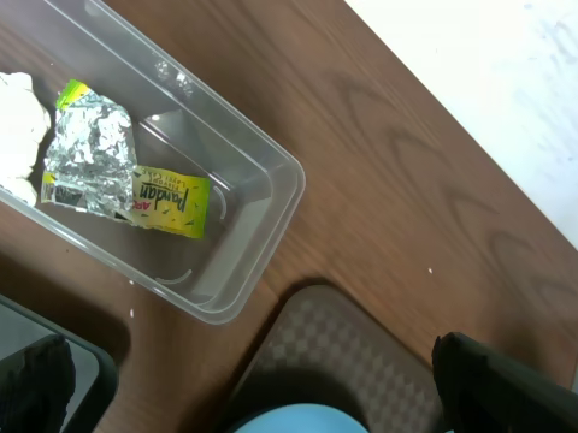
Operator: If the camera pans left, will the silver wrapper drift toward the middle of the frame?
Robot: yes
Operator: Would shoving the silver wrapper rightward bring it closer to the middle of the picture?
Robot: yes
